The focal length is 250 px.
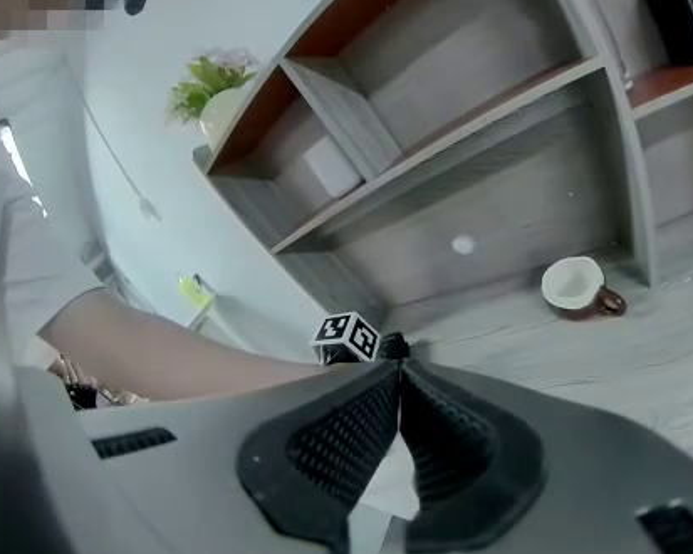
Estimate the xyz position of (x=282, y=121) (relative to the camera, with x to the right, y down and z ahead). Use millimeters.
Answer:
(-142, -306, 464)

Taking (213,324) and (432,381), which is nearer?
(432,381)

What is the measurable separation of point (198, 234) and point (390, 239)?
0.96 meters

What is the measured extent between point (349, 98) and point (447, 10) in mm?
193

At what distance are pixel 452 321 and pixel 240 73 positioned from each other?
2.183 feet

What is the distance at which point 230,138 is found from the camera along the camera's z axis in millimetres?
400

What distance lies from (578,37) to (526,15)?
110mm

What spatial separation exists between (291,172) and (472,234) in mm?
412

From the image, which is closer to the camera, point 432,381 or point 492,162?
point 432,381

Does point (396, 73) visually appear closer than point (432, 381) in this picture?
No

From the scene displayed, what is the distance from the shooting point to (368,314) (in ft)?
2.21

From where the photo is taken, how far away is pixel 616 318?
240 mm

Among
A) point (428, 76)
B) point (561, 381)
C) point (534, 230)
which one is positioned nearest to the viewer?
point (561, 381)

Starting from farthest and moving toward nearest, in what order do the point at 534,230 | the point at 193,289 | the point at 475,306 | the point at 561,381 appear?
the point at 193,289 > the point at 475,306 > the point at 534,230 > the point at 561,381

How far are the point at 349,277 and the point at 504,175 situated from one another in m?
0.44

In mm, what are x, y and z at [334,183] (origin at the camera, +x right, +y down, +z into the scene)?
(-22, -147, 391)

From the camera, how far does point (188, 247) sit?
4.205 feet

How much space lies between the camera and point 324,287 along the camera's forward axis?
61.1 cm

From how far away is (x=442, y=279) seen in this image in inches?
21.92

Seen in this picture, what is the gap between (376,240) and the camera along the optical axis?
569 mm

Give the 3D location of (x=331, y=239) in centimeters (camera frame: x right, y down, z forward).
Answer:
(-3.8, -9.2, 62.8)

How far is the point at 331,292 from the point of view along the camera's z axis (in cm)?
62.0

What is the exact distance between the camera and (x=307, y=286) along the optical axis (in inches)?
23.00
